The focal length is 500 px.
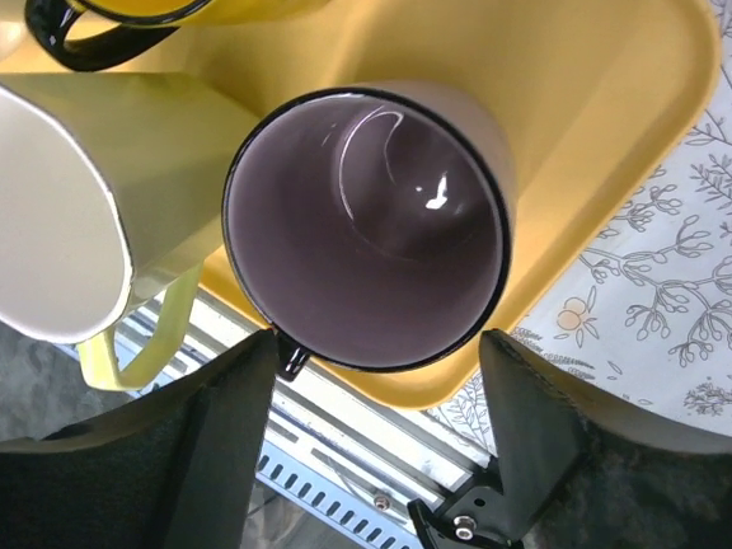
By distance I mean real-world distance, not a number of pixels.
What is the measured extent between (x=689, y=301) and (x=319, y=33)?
194 millimetres

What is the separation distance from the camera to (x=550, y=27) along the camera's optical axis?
0.180 m

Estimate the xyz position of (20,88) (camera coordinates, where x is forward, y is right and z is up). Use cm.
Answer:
(13.1, -9.0, 4.9)

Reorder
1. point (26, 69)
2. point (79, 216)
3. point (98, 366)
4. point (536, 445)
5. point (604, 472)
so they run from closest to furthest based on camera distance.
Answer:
point (604, 472) < point (536, 445) < point (79, 216) < point (98, 366) < point (26, 69)

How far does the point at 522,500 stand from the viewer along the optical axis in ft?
0.343

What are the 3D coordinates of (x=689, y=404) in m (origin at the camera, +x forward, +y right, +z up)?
(0.228, 0.153, -0.062)

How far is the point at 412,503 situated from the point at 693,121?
9.43 inches

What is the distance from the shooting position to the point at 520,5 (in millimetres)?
180

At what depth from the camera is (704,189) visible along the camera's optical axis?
0.621 feet

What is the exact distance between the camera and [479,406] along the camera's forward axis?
26.6 cm

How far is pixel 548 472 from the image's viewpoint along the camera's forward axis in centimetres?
8.8

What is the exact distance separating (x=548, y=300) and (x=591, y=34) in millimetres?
112

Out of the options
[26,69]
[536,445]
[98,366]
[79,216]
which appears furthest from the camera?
[26,69]

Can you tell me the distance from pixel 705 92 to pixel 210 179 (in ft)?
0.575

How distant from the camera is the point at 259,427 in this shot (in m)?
0.128

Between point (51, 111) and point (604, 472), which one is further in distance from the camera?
point (51, 111)

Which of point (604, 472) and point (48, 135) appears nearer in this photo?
point (604, 472)

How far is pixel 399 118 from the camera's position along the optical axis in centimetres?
20.6

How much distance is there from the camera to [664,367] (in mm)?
224

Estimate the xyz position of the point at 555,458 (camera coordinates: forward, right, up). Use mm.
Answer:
(84, 33, -32)

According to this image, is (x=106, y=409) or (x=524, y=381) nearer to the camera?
(x=524, y=381)

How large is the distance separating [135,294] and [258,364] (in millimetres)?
53

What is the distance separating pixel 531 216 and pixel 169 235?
143 millimetres
